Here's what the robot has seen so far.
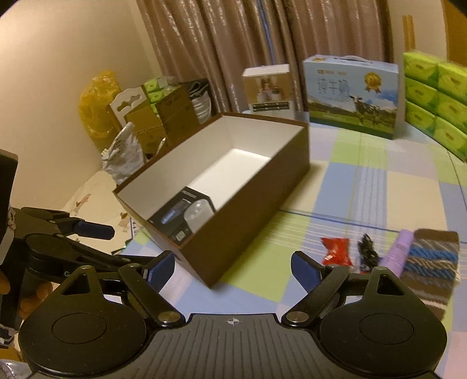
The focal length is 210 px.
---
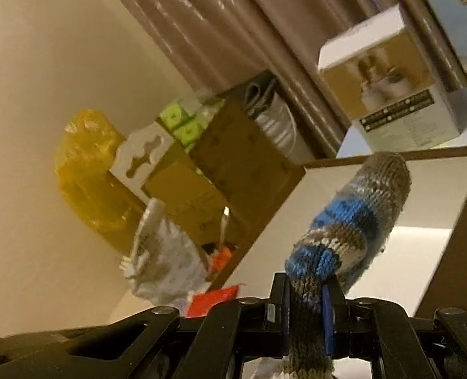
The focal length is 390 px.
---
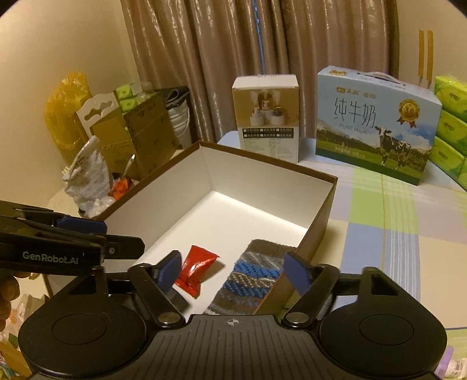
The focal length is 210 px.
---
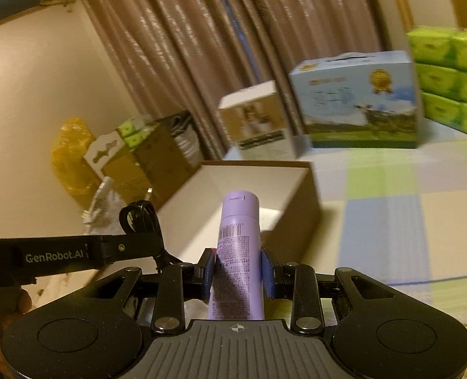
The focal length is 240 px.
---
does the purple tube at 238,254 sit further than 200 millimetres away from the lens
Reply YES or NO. NO
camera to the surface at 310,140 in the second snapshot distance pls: Approximately 1712 millimetres.
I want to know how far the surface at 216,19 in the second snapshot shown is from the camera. 1633 millimetres from the camera.
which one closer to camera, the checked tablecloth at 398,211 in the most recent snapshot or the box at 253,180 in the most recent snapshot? Should be the checked tablecloth.
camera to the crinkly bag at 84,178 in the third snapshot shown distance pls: About 859 millimetres.
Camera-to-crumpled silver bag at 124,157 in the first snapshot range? Roughly 1092 millimetres.
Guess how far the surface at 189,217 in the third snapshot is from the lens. Its depth is about 404 millimetres.
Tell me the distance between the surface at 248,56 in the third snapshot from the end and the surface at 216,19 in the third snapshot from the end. My estimate is 226 millimetres.
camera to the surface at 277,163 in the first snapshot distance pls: Its depth is about 352 millimetres.
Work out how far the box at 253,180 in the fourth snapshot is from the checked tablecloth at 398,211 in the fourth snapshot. ~267 millimetres
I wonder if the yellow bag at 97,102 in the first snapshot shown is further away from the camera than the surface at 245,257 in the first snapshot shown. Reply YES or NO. YES
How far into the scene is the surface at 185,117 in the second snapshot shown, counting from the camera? I'd estimate 1438 millimetres.
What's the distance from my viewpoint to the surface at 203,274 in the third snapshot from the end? Close to 1190 millimetres.
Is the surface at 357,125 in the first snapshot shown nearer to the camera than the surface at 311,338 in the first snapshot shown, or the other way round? The surface at 311,338 in the first snapshot shown is closest.
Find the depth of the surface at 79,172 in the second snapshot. Maybe 1445 millimetres.
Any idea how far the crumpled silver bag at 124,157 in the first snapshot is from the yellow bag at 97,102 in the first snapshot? Best guess: 529 millimetres.
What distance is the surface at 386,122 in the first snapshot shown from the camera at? It's 456 millimetres away.
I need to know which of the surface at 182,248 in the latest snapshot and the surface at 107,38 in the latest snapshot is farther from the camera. the surface at 107,38 in the latest snapshot
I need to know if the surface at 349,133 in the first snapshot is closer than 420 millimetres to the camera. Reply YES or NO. NO
